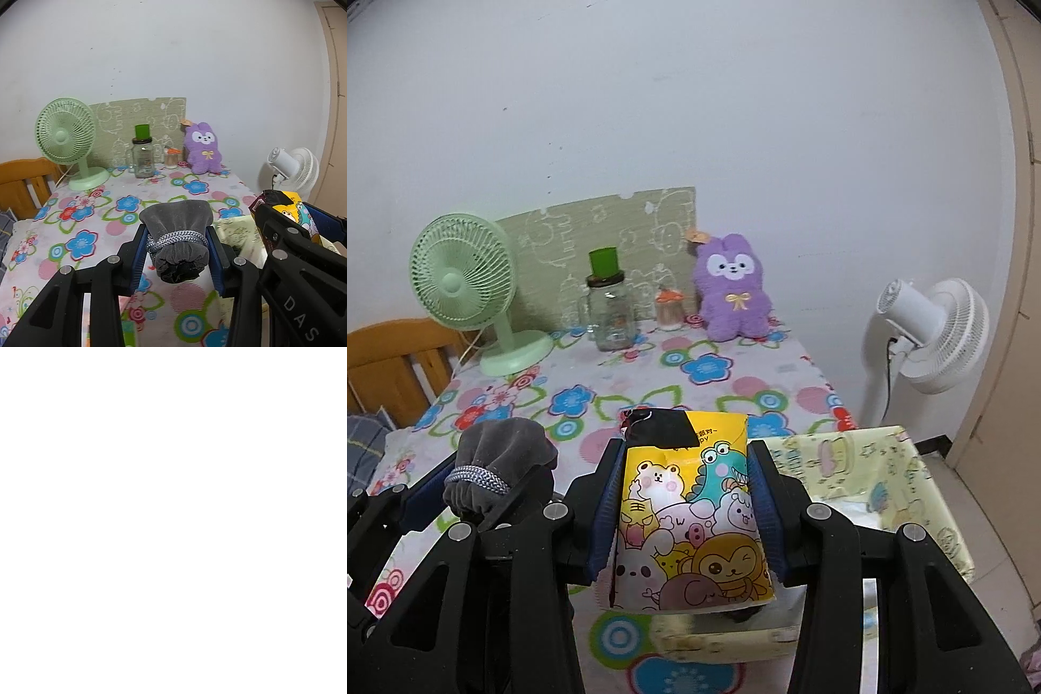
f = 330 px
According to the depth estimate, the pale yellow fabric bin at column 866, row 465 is 250 millimetres from the camera.
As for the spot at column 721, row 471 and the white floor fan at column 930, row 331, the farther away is the white floor fan at column 930, row 331.
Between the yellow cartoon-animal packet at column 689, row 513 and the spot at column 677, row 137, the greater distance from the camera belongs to the spot at column 677, row 137.
